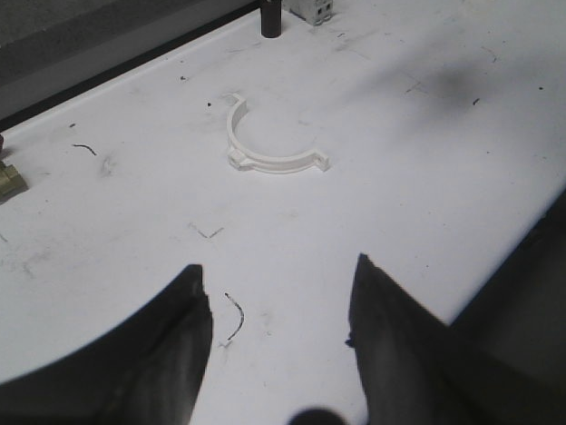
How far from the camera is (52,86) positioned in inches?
20.89

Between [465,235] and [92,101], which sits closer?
[465,235]

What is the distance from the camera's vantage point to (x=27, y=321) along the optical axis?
1.256 ft

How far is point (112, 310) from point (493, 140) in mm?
441

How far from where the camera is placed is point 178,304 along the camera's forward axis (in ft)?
0.312

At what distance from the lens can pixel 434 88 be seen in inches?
22.31

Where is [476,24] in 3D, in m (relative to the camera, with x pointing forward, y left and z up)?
(0.653, -0.287, 0.278)

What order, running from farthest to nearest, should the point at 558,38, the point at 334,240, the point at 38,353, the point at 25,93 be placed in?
the point at 558,38
the point at 25,93
the point at 334,240
the point at 38,353

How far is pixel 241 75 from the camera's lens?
22.84 inches

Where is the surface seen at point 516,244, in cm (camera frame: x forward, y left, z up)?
(43.3, -22.5, -3.1)

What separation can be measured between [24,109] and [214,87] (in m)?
0.225

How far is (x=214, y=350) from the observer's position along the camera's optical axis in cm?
36.9

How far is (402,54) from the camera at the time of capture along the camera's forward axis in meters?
0.610

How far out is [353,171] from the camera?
48.4 cm

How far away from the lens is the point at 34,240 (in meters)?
0.430

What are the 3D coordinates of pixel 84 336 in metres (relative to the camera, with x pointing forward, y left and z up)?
(0.376, 0.164, -0.102)

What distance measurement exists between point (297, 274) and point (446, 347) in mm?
331

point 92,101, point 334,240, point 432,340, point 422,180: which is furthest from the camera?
point 92,101

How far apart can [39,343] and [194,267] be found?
1.064ft

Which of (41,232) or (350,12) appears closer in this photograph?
(41,232)

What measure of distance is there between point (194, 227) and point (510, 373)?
38.7cm

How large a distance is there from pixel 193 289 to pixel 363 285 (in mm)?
42

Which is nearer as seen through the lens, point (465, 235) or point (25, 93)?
point (465, 235)
